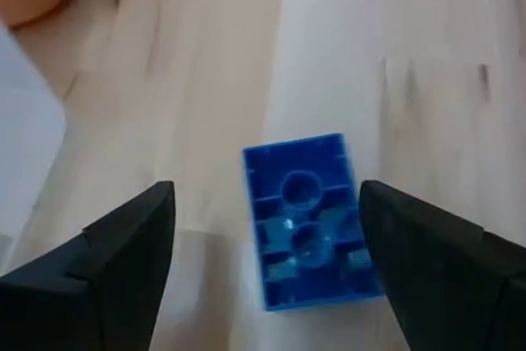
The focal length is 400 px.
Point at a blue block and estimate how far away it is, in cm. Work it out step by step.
Location: (315, 263)
Opposite edges: (297, 141), (324, 302)
Size in the image = sqrt((324 - 297)^2 + (302 - 141)^2) = 163 px
Real size: about 4.8 cm
Distance from the camera = focal length * real size / size in the image = 400 * 4.8 / 163 = 11.8 cm
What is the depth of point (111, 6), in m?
0.20
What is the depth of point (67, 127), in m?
0.17
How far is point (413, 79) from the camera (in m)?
0.16
